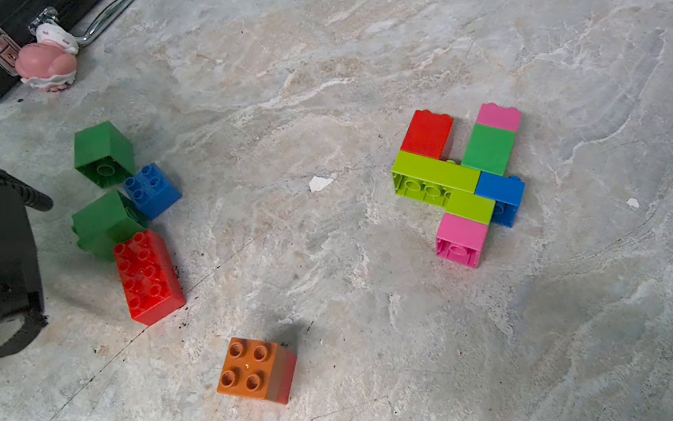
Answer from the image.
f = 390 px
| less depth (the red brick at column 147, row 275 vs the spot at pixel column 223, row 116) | the red brick at column 147, row 275 |
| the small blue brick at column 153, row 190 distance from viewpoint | 13.9 inches |
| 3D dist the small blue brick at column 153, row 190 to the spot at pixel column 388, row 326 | 8.8 inches |
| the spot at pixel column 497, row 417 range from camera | 9.1 inches |
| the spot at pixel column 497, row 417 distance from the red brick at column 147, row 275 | 10.5 inches |
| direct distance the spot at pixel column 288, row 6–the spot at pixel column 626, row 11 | 13.7 inches |
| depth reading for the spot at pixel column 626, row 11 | 14.7 inches |
